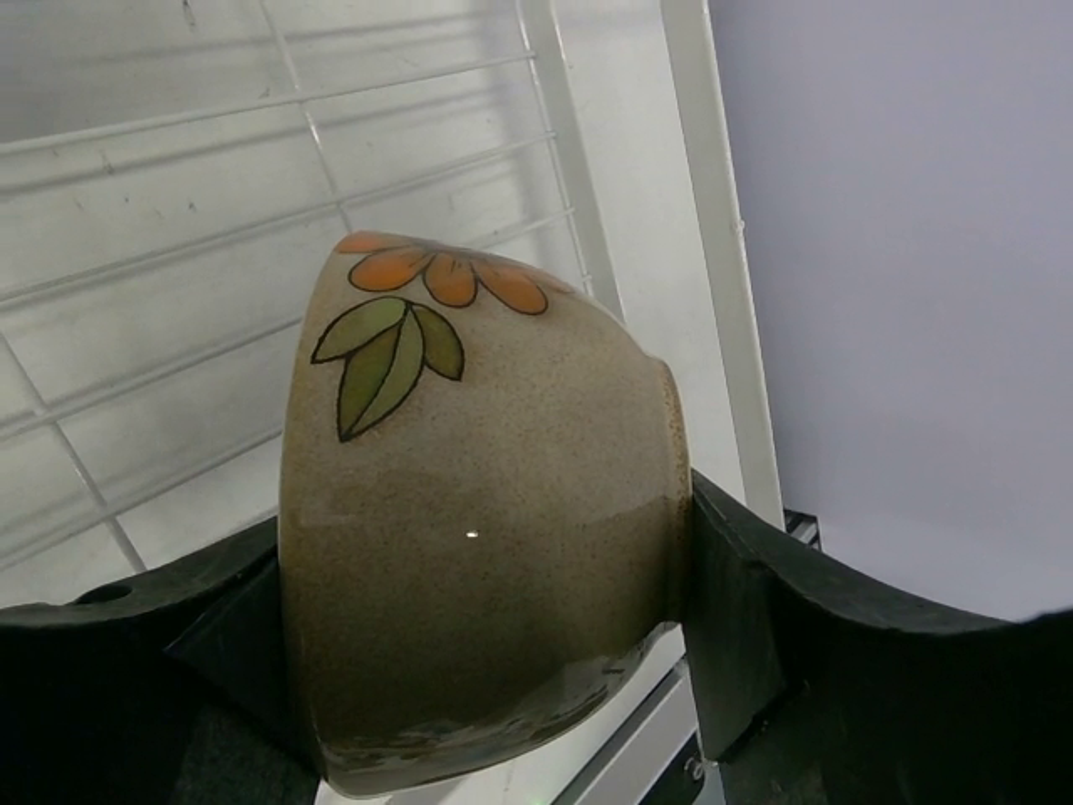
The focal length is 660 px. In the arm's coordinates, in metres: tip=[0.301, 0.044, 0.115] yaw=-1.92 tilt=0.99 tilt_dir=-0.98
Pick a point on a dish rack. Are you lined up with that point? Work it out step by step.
Dish rack: pixel (195, 146)
Going straight down, the gripper lands at: (324, 419)
Error right in the image ≈ -0.037 m
Error up in the image ≈ 0.087 m
Image right, in the arm's axes = (cos(yaw), sin(yaw)) = (cos(-1.92), sin(-1.92)) = (-0.342, -0.940)
Image up, in the arm's axes = (-sin(yaw), cos(yaw)) = (0.940, -0.342)
Move = error right × image right + error up × image up = -0.037 × (-0.342, -0.940) + 0.087 × (0.940, -0.342) = (0.094, 0.005) m
New position = tip + move = (0.301, 0.044) + (0.094, 0.005) = (0.395, 0.049) m
Distance to move = √(0.094² + 0.005²) = 0.094 m
Lined up (within 0.02 m)? 0.094 ≥ 0.02, so no
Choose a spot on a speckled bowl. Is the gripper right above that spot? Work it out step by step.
Speckled bowl: pixel (487, 490)
Going straight down, the gripper lands at: (324, 419)
Error right in the image ≈ -0.035 m, after correcting for the viewing angle (in raw pixels, the point is right of the landing spot)
Error up in the image ≈ 0.012 m, after correcting for the viewing angle (in raw pixels, the point is below the landing spot)
Image right, in the arm's axes = (cos(yaw), sin(yaw)) = (cos(-1.92), sin(-1.92)) = (-0.342, -0.940)
Image up, in the arm's axes = (-sin(yaw), cos(yaw)) = (0.940, -0.342)
Move = error right × image right + error up × image up = -0.035 × (-0.342, -0.940) + 0.012 × (0.940, -0.342) = (0.023, 0.029) m
New position = tip + move = (0.301, 0.044) + (0.023, 0.029) = (0.324, 0.073) m
Distance to move = √(0.023² + 0.029²) = 0.037 m
Lined up (within 0.02 m)? 0.037 ≥ 0.02, so no
